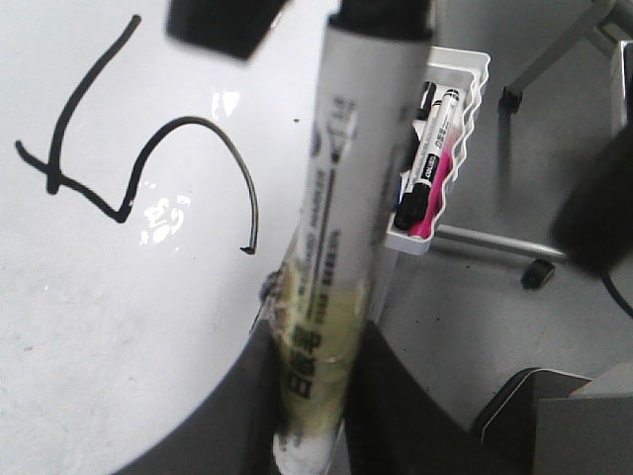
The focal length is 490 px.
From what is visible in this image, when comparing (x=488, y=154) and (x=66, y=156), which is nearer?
(x=66, y=156)

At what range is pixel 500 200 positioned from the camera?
1.257 metres

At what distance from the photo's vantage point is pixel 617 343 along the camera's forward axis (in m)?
1.026

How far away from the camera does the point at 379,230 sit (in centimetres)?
8.4

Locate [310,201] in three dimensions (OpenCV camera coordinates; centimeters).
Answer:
(-0.1, -0.3, 8.4)

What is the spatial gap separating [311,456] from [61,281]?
0.406ft

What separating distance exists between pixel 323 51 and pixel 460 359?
41.70 inches

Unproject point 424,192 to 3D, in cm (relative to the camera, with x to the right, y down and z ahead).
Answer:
(9.4, -2.2, 42.7)

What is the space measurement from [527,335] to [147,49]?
3.372 feet

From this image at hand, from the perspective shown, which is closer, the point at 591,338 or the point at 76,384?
the point at 76,384

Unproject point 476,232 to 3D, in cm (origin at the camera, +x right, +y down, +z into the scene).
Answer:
(37.9, 3.4, 116.6)

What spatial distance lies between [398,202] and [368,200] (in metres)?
0.358

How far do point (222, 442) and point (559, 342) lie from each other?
112.1 cm

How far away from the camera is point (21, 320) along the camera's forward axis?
0.176 m

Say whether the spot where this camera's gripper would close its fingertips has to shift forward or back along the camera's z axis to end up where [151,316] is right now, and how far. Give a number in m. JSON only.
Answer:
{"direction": "forward", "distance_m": 0.085}

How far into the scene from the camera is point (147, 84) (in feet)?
0.727

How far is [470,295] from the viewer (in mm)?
1111

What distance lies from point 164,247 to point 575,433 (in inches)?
27.36

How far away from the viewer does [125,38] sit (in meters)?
0.220

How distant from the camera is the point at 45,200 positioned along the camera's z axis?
18.9cm

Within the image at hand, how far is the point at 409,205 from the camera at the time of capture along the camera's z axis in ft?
1.404

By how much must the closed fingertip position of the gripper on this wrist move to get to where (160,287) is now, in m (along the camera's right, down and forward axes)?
(-0.065, -0.004, 0.089)

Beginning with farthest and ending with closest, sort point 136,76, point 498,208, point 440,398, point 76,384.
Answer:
point 498,208, point 440,398, point 136,76, point 76,384

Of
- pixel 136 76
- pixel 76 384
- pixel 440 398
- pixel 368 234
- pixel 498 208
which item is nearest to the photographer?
pixel 368 234

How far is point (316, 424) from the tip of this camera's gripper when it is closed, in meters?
0.016

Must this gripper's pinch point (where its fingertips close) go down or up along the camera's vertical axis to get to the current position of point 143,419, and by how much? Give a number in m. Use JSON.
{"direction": "down", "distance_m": 0.045}
